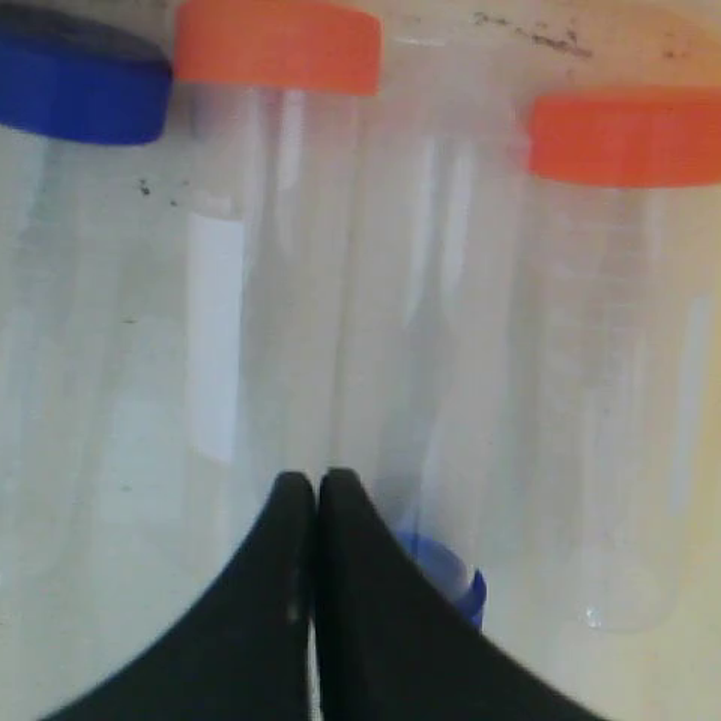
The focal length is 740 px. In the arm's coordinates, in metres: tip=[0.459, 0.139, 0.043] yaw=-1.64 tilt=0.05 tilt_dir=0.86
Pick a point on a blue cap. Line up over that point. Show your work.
Blue cap: at (39, 71)
Where the gripper would land: (324, 418)
Gap right in the picture ~ -0.043 m
Gap up in the picture ~ 0.069 m
Picture right, in the arm's axes = (cos(yaw), sin(yaw)) = (cos(-1.64), sin(-1.64)) = (-0.069, -0.998)
Picture up, in the arm's axes = (-sin(yaw), cos(yaw)) = (0.998, -0.069)
Move = gap right * picture right + gap up * picture up = -0.043 * (-0.069, -0.998) + 0.069 * (0.998, -0.069) = (0.072, 0.038) m
Goal = tip + move = (0.459, 0.139) + (0.072, 0.038) = (0.531, 0.177) m
Distance to move = sqrt(0.072**2 + 0.038**2) = 0.081 m
Lined up before the move (within 0.02 m)? 0.081 >= 0.02, so no
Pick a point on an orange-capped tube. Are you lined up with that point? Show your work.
Orange-capped tube: at (630, 161)
Where the gripper would land: (324, 418)
Gap right in the picture ~ 0.048 m
Gap up in the picture ~ 0.057 m
Picture right, in the arm's axes = (cos(yaw), sin(yaw)) = (cos(-1.64), sin(-1.64)) = (-0.069, -0.998)
Picture up, in the arm's axes = (-sin(yaw), cos(yaw)) = (0.998, -0.069)
Move = gap right * picture right + gap up * picture up = 0.048 * (-0.069, -0.998) + 0.057 * (0.998, -0.069) = (0.054, -0.052) m
Goal = tip + move = (0.459, 0.139) + (0.054, -0.052) = (0.513, 0.087) m
Distance to move = sqrt(0.054**2 + (-0.052)**2) = 0.075 m
Lined up (within 0.02 m)? 0.075 >= 0.02, so no
